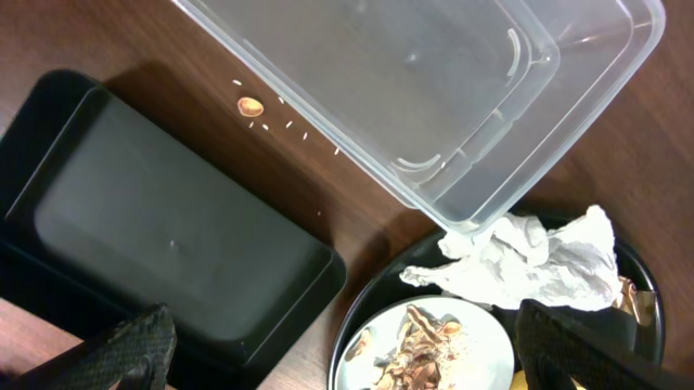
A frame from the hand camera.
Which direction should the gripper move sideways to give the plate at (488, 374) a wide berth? Left.
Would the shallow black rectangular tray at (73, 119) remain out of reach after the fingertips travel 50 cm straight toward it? No.
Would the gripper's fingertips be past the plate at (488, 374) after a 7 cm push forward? No.
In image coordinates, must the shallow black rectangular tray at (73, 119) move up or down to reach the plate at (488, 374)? Down.
